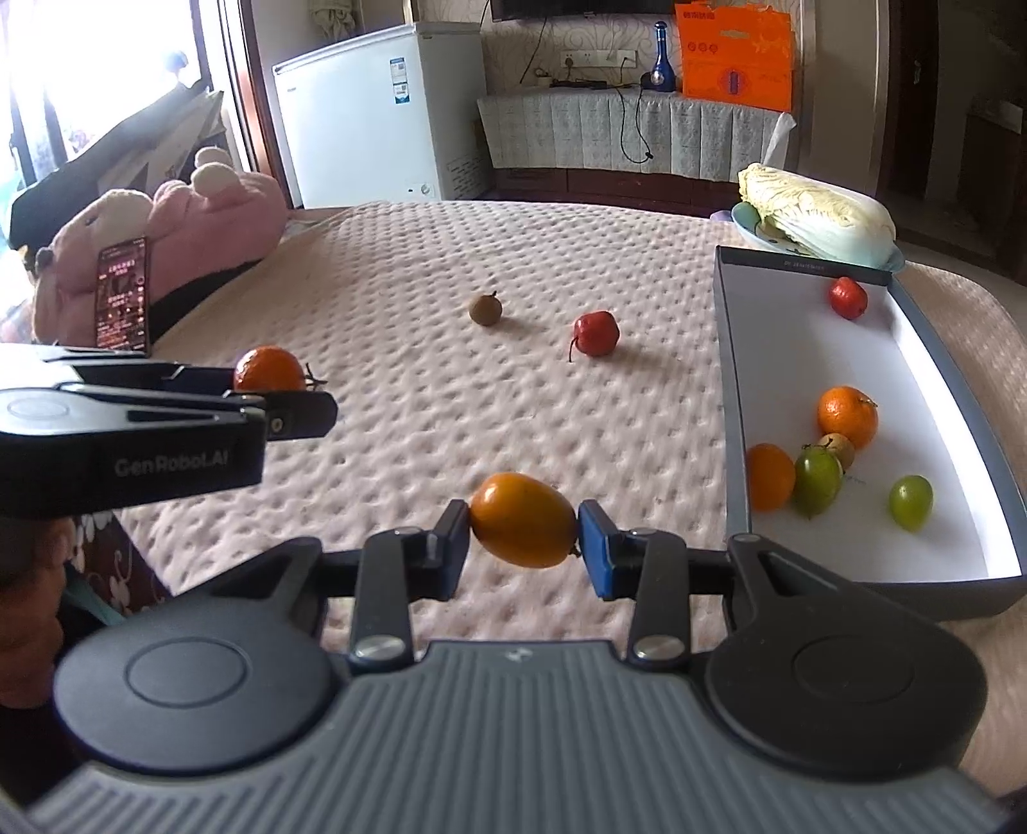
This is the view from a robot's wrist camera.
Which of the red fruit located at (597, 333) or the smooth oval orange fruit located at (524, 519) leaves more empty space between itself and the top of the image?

the smooth oval orange fruit

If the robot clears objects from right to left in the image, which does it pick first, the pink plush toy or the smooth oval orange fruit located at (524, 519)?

the smooth oval orange fruit

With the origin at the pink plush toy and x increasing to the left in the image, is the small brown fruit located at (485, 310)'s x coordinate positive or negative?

negative

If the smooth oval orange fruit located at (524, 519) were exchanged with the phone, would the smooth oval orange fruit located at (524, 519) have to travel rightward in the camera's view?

no

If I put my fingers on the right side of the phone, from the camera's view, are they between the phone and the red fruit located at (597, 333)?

yes

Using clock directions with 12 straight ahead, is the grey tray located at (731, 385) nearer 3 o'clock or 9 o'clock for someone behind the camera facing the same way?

3 o'clock

